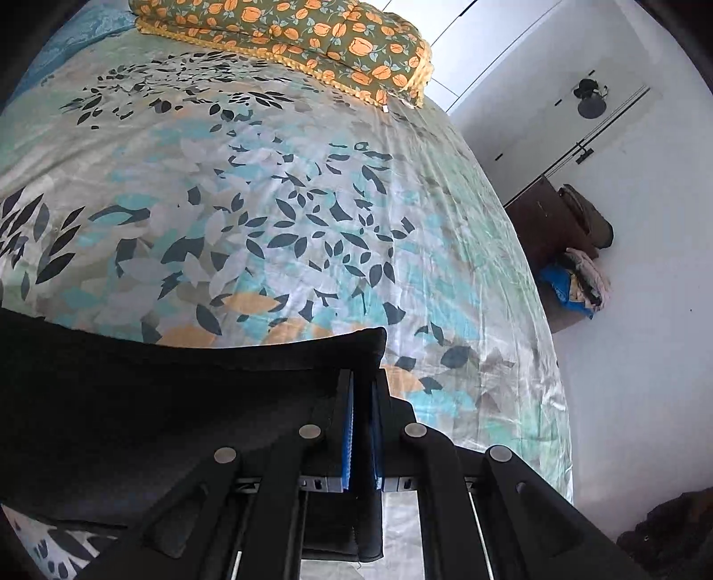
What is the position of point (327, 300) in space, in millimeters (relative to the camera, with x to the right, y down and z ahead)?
(-29, -6, 235)

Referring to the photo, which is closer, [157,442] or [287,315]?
[157,442]

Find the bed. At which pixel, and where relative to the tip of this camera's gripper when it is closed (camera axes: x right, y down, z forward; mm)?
[276, 214], offset (-83, -127, 121)

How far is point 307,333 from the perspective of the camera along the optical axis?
0.21m

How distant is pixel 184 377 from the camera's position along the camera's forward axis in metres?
0.15

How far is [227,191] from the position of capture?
9.20 inches

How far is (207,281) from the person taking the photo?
0.19 metres

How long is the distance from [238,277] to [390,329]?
0.14m

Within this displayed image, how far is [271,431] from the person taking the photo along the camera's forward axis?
0.503ft

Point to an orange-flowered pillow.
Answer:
(311, 40)

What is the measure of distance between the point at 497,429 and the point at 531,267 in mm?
1505

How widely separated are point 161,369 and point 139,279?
72mm

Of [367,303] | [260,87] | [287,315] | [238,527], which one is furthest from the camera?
[260,87]

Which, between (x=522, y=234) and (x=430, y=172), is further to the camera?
(x=522, y=234)

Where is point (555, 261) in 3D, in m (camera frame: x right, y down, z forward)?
(1.174, -0.274, 1.345)

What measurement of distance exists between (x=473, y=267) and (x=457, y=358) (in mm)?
167

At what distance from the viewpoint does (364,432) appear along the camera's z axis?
120 mm

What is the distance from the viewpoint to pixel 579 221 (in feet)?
4.14

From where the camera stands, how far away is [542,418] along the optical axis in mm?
315
